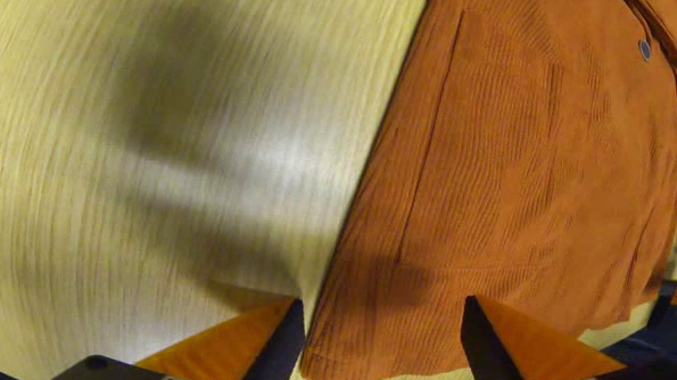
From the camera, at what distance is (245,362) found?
0.093 m

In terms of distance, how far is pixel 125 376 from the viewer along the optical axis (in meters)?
0.074

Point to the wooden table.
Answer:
(120, 82)

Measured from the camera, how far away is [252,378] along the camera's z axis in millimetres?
88

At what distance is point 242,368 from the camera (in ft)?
0.296
